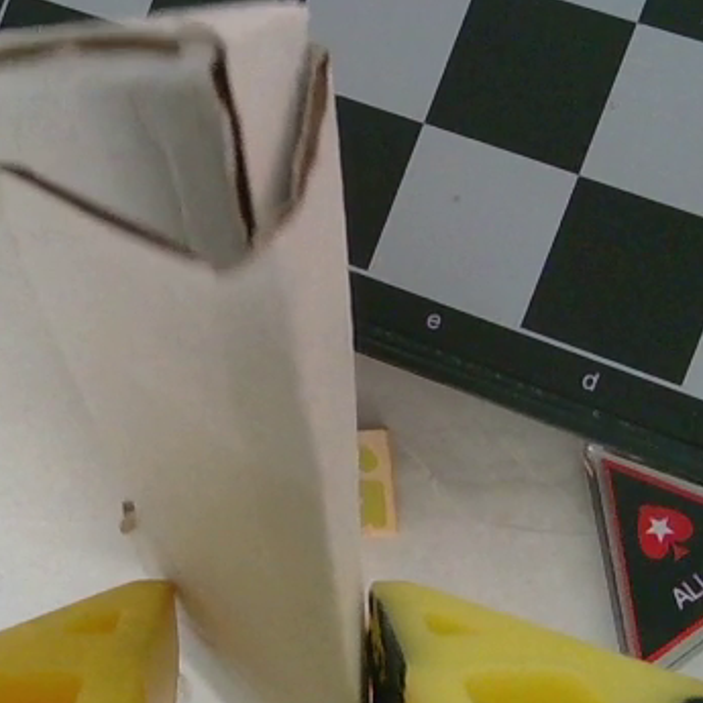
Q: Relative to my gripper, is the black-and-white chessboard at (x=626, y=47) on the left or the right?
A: right
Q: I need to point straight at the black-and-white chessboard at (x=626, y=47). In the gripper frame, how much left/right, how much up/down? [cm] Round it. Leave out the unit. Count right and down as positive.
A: [9, -5]
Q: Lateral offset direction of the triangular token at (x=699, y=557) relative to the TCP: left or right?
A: right
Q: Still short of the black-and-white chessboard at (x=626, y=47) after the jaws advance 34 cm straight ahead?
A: No.
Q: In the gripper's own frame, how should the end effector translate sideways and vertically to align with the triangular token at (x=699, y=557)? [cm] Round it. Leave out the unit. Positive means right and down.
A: [12, 8]
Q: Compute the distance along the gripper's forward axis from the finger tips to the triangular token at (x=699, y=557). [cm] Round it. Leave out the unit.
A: 10
